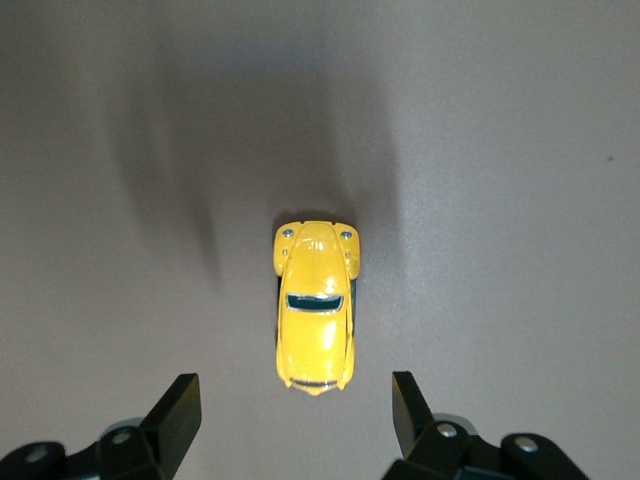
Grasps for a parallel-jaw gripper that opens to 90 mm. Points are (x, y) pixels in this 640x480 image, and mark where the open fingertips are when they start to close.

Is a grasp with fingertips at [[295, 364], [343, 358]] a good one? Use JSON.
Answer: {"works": false, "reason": "too_narrow"}

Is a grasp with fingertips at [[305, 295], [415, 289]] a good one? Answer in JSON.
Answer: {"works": false, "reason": "finger_hits_object"}

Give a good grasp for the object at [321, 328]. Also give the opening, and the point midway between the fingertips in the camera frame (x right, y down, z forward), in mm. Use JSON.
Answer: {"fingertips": [[262, 299], [370, 300]], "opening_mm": 61, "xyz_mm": [-4, 33, 218]}

